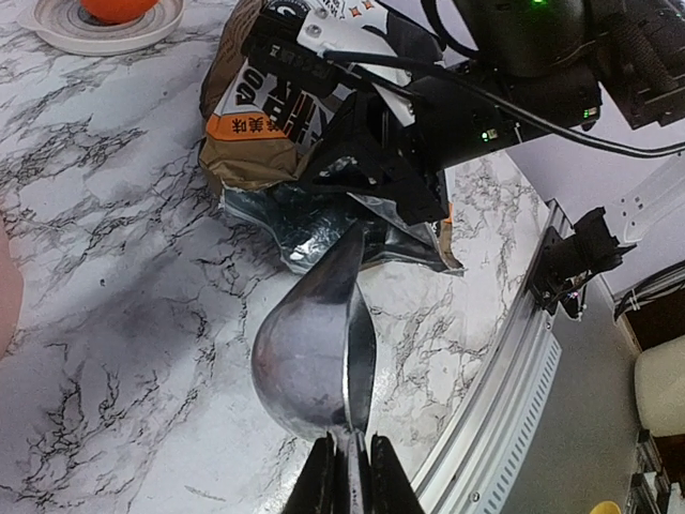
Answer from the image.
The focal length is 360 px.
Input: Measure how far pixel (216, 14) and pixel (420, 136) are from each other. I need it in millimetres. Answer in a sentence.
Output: The 3D distance between pixel (216, 14) and pixel (420, 136) comes to 398 mm.
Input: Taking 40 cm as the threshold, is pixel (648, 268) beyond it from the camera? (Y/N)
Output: Y
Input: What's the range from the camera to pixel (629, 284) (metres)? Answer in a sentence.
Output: The depth of pixel (629, 284) is 0.642 m.
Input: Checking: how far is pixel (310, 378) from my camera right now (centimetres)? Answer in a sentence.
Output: From the viewpoint of this photo, pixel (310, 378) is 9.8 cm away.
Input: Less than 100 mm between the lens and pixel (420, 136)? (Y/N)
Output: N
